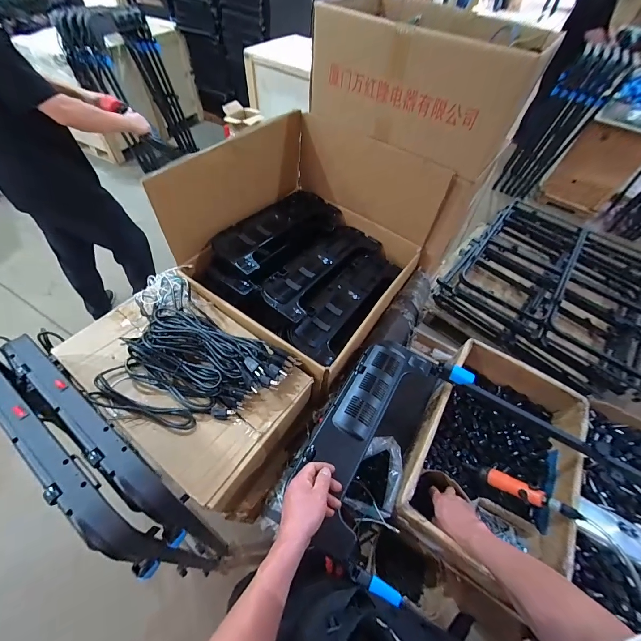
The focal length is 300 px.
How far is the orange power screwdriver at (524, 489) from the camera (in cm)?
71.3
